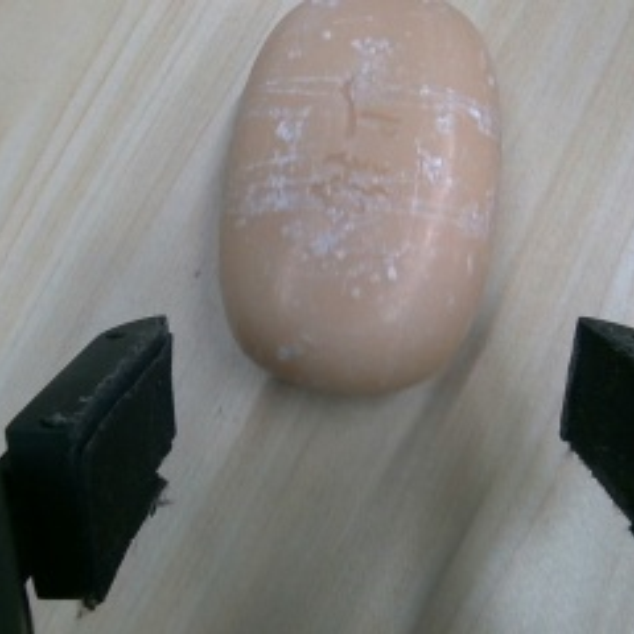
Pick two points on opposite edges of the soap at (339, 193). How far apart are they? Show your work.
Actual size ≈ 5.5 cm
Opposite edges: (226, 185), (492, 204)
Size in the image = sqrt((492 - 226)^2 + (204 - 185)^2) = 267 px
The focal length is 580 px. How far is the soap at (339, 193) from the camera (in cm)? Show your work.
Depth = focal length * actual size / size in the image = 580 * 5.5 / 267 = 11.9 cm
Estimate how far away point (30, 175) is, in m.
0.15
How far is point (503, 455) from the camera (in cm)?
12.7
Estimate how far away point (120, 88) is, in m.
0.15
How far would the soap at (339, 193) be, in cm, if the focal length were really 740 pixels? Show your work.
Depth = focal length * actual size / size in the image = 740 * 5.5 / 267 = 15.2 cm
